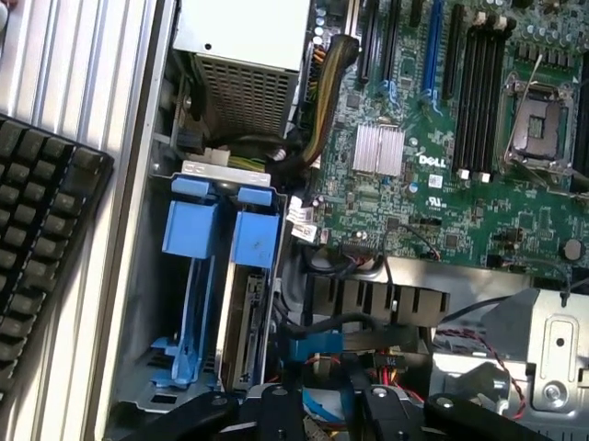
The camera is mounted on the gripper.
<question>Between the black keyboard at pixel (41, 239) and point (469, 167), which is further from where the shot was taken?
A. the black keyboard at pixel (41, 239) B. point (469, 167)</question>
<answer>B</answer>
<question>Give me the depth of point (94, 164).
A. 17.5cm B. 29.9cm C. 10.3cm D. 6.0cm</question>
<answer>B</answer>
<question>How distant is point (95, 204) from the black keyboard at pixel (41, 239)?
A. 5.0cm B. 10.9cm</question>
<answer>A</answer>
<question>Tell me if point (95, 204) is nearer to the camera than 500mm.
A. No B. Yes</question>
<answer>B</answer>
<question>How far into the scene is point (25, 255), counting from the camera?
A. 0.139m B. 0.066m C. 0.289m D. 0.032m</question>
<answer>C</answer>
